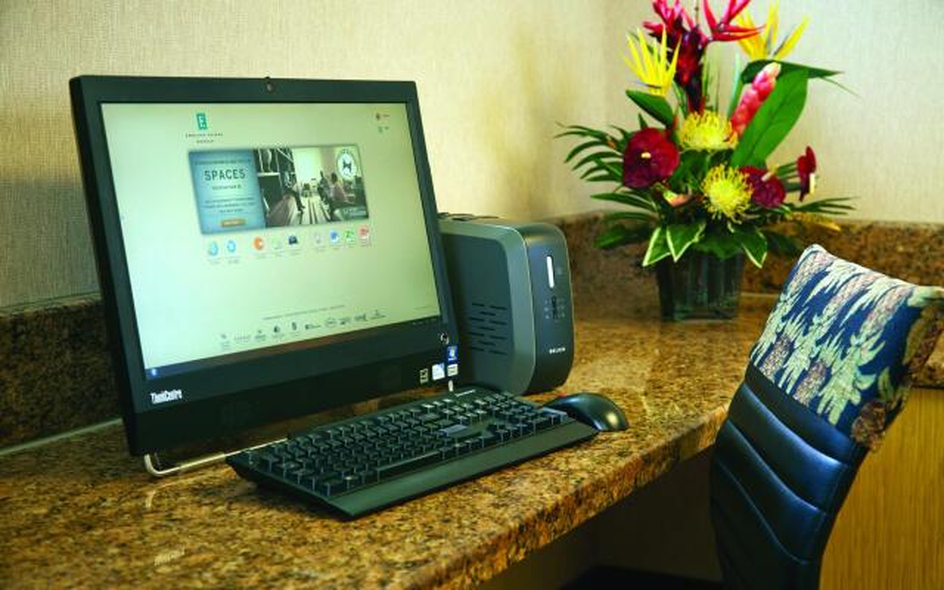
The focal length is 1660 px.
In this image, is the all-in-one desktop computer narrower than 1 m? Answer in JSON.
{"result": true}
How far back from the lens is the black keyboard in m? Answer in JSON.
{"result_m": 1.92}
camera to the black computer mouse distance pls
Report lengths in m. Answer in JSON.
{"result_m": 2.10}
